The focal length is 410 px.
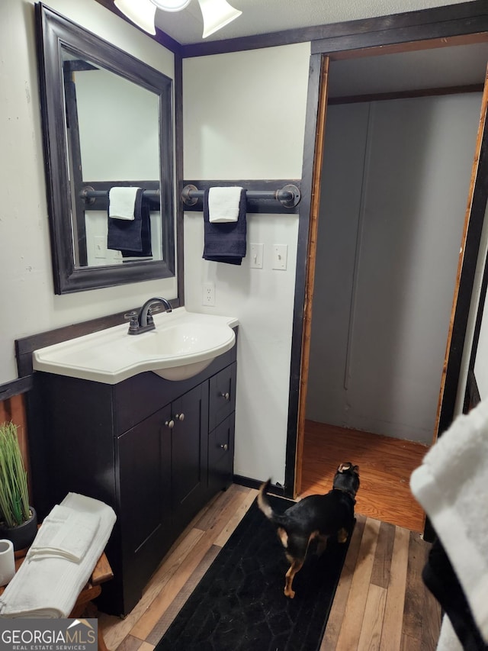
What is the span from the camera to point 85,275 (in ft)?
5.25

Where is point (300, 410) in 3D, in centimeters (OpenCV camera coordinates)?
(30, 45, 215)

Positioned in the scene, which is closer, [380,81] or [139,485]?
[139,485]

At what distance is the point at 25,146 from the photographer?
4.37 ft

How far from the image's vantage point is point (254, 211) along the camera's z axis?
6.61 ft

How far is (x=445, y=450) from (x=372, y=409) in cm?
259

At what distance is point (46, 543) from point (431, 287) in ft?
8.10

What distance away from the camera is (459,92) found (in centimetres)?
237

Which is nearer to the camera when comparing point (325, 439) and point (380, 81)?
point (380, 81)

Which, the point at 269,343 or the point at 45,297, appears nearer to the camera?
the point at 45,297

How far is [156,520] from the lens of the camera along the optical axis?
1624mm

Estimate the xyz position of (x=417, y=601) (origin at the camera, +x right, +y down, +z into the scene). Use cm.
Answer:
(70, 111, 163)

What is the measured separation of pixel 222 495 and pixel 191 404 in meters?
0.76

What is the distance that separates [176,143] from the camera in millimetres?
2078

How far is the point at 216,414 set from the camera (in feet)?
6.68

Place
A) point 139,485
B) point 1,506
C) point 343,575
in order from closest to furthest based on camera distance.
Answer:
point 1,506 → point 139,485 → point 343,575

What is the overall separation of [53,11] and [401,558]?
255 centimetres

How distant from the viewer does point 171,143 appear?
204cm

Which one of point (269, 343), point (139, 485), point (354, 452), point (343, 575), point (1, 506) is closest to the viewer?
point (1, 506)

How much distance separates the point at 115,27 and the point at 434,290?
224 centimetres

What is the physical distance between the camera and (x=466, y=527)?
1.54ft

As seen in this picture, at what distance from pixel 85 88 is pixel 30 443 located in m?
1.32

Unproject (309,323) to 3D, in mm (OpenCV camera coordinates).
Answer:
(335, -12, 2057)
